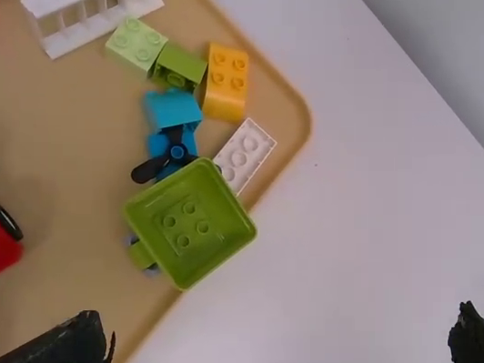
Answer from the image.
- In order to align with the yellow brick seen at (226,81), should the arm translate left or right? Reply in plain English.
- With the gripper as reference, the yellow brick seen at (226,81) sits to the left.
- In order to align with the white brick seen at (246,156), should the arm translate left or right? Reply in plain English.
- With the gripper as reference, the white brick seen at (246,156) sits to the left.
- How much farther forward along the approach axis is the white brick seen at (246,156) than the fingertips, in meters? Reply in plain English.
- The remaining forward travel before the fingers are even with the white brick seen at (246,156) is 0.201 m.
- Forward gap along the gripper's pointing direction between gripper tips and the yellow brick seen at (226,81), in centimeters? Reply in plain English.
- To be level with the yellow brick seen at (226,81), the gripper must still advance 22.0 cm.
